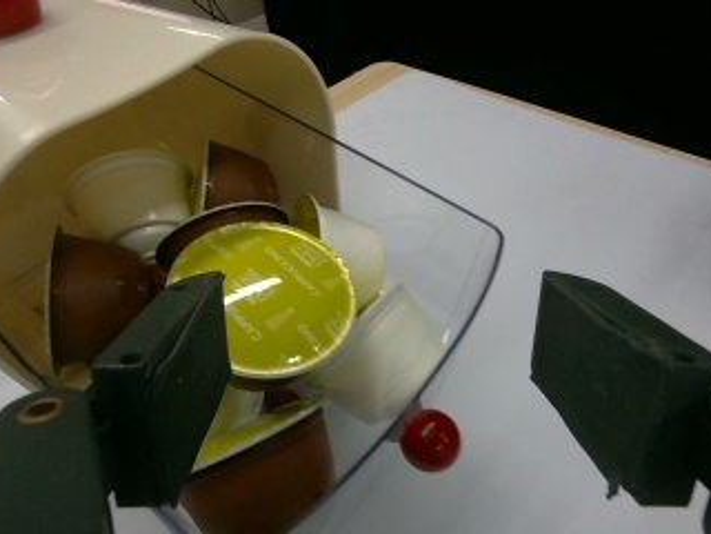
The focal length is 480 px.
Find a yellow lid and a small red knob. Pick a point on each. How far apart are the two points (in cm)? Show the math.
Yellow lid: at (276, 294), depth ≈ 13.6 cm
Small red knob: at (429, 439), depth ≈ 13.1 cm
Difference in the image plane ≈ 5.8 cm
Depth difference = 13.6 − 13.1 = 0.5 cm
Distance = √(difference in the image plane² + depth difference²) = √(5.8² + 0.5²) = 5.8 cm
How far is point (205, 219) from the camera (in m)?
0.163
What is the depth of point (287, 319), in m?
0.133
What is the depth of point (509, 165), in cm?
43.0
